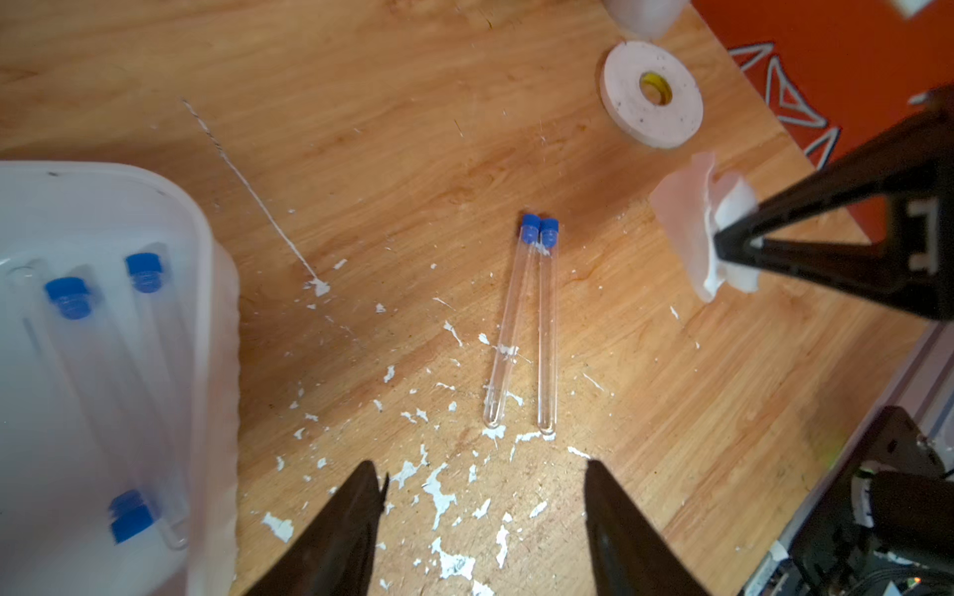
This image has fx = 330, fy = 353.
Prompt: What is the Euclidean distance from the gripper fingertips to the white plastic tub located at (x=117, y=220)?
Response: roughly 0.260 meters

